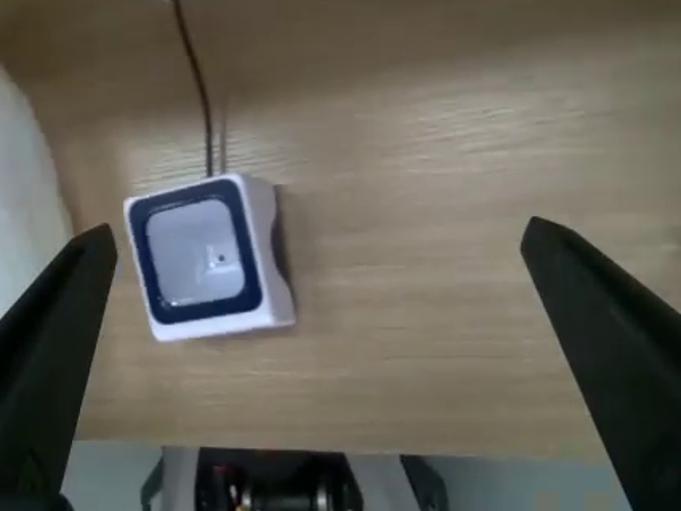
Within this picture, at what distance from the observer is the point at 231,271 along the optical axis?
352 millimetres

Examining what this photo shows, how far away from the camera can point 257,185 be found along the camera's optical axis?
1.228ft

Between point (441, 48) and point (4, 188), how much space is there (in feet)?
1.108

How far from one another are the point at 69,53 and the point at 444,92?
319 mm

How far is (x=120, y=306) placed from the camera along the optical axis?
0.412 m

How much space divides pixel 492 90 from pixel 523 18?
0.053 metres

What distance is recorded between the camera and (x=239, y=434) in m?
0.391

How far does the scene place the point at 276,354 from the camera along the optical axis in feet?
1.279

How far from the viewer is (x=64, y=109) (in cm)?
43.3

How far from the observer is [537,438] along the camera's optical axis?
367 mm

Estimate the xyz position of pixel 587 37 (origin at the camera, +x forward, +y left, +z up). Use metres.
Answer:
(0.374, -0.163, 0.146)

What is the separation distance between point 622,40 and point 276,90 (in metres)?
0.236

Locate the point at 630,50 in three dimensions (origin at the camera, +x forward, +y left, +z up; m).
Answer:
(0.370, -0.189, 0.135)

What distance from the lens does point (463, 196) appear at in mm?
378

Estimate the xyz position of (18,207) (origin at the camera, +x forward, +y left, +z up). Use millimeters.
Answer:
(374, 246, 37)

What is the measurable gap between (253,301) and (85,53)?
0.902 ft

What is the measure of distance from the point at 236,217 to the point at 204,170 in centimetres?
7.7

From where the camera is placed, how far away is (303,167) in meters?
0.395
